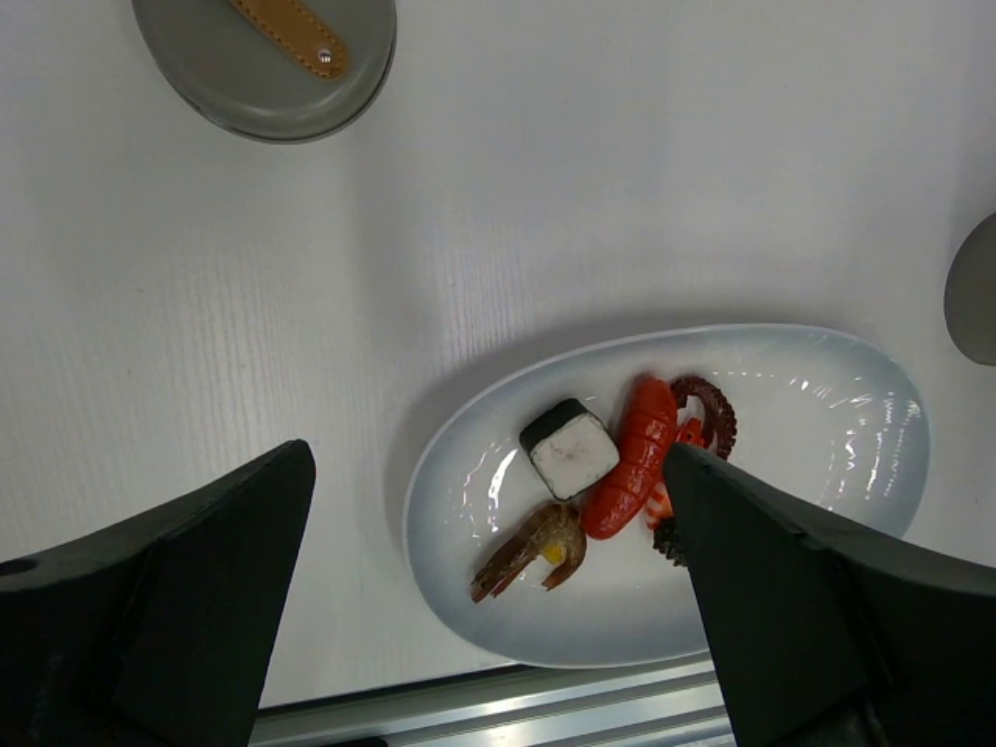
[INFO] forward distance from fingertips along the gripper's pointing direction to the shrimp at pixel (551, 533) (millimeters): 72
[INFO] the round grey lid at pixel (970, 294) forward offset from fingertips along the gripper's pointing direction (millimeters): 198
[INFO] the red sausage at pixel (617, 498) from gripper fingertips (millimeters): 196
[INFO] required lateral move for the round grey lid at pixel (970, 294): right
